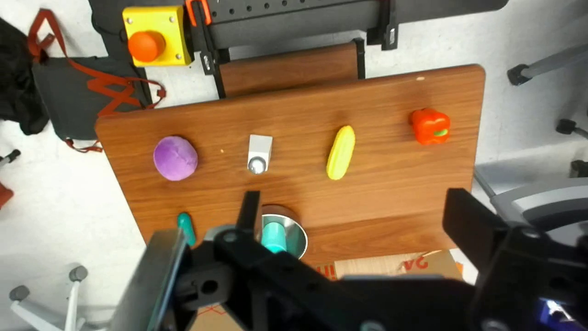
[INFO] pixel (14,223)/the cup at (274,236) farther from lens: pixel (14,223)
[INFO] less depth (pixel (184,191) vs pixel (49,95)): pixel (184,191)
[INFO] closest between pixel (137,174) and pixel (255,162): pixel (255,162)
[INFO] sensor-to-pixel (499,187) distance (meters): 1.481
[INFO] depth to pixel (333,181) (meters): 0.577
[INFO] direct distance the cup at (274,236)–pixel (14,223) (meters): 1.545
